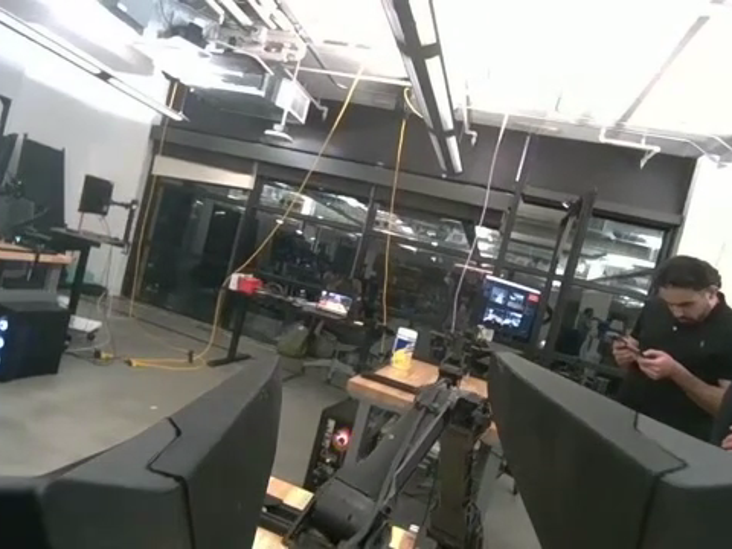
| deeper object, the spot at pixel 633,284 vs the spot at pixel 247,130 | The spot at pixel 247,130 |
| the spot at pixel 404,203 z-depth | 16.1 ft |
| the spot at pixel 20,409 distance from the spot at pixel 247,130 | 11.6 ft |
| sensor-to-spot at pixel 313,116 distance | 17.0 ft |
| the spot at pixel 20,409 depth value | 8.9 ft |
| 3D distance between the spot at pixel 633,284 and the spot at pixel 221,60 | 14.1 ft |
